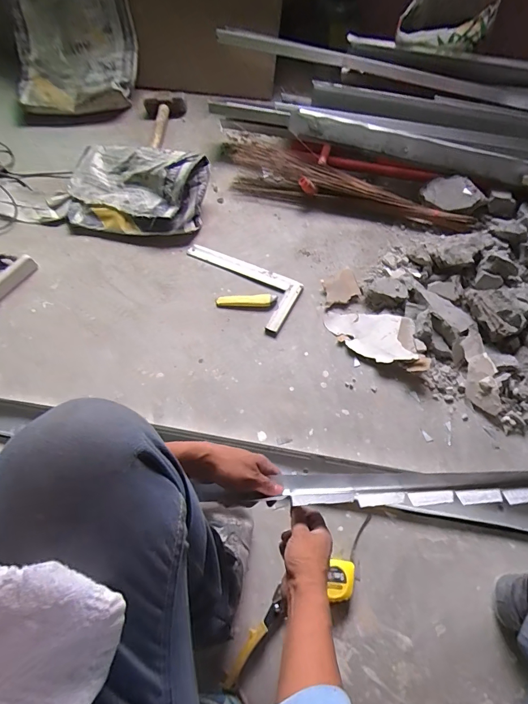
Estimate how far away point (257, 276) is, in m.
0.994
